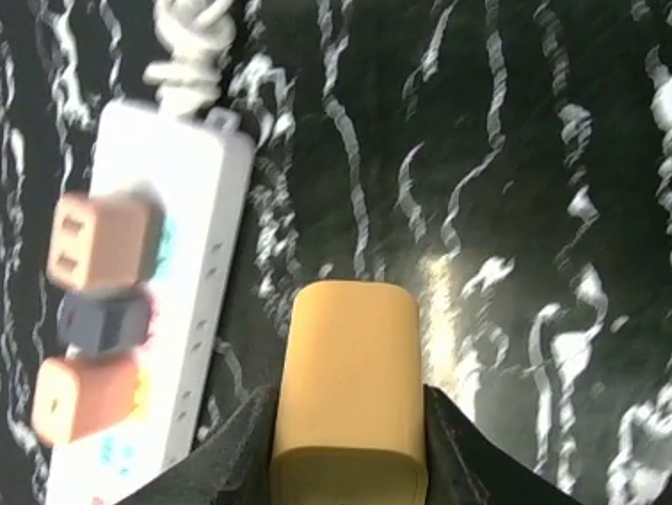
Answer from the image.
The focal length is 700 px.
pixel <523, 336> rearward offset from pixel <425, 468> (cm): 18.1
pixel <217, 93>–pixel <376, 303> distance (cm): 24.6
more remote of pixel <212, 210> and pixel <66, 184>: pixel <66, 184>
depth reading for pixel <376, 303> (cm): 13.5
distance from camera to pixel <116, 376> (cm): 35.3
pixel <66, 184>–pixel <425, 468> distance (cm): 36.1
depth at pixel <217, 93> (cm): 35.6
